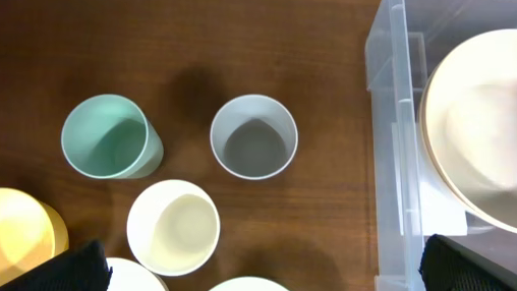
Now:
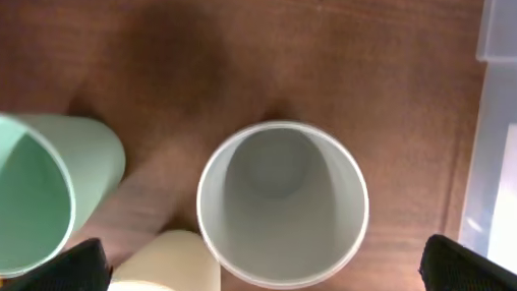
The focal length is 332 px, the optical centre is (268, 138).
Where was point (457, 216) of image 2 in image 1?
[373, 184]
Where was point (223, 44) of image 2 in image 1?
[224, 88]
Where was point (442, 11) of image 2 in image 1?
[344, 68]
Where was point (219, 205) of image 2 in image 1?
[221, 155]
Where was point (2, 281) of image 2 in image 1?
[70, 240]
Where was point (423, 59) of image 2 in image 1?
[337, 92]
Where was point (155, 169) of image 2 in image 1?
[181, 160]
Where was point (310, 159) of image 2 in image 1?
[277, 150]
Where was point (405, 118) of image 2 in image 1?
[331, 124]
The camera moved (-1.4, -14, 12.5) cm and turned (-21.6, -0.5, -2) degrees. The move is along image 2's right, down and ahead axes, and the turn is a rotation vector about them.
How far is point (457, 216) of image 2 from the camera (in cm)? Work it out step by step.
In image 1: (373, 184)
Lens distortion: small
With the camera's turn undone = (373, 184) rotated by (21.6, 0.5, 2) degrees = (379, 61)
Shift in y = 61 - 216 = -155 px
Pixels from centre = 61 - 138 = -77 px
Depth = (focal length × move down - pixels from centre × move ahead) / shift = (332 × (-14) - (-77) × 12.5) / (-155) = (-4648 - (-962.5)) / (-155) = -3685.5 / (-155) = 23.8 cm
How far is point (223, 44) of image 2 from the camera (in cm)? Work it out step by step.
In image 1: (224, 88)
Lens distortion: small
With the camera's turn undone = (224, 88) rotated by (21.6, 0.5, 2) degrees = (225, -57)
Shift in y = -57 - 44 = -101 px
Pixels from centre = -57 - 138 = -195 px
Depth = (focal length × move down - pixels from centre × move ahead) / shift = (332 × (-14) - (-195) × 12.5) / (-101) = (-4648 - (-2437.5)) / (-101) = -2210.5 / (-101) = 21.9 cm
